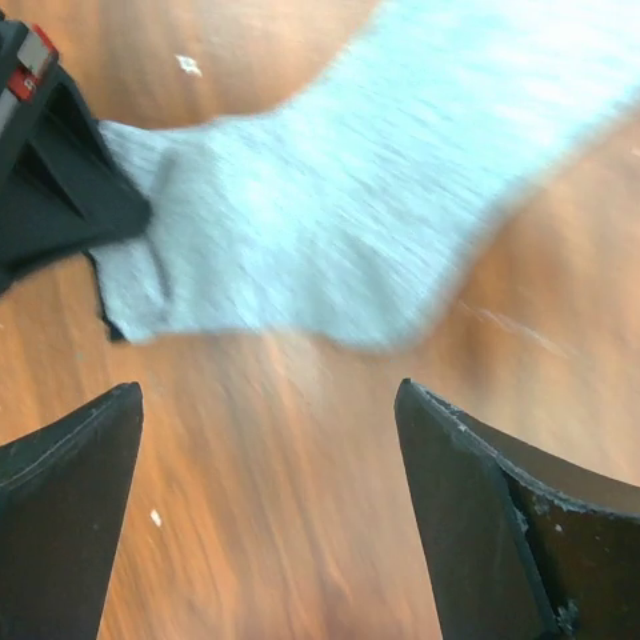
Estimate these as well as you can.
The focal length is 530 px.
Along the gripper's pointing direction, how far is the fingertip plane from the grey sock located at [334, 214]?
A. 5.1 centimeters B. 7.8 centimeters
B

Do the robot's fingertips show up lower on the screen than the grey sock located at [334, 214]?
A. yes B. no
A

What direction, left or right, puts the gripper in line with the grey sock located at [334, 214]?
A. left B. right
B

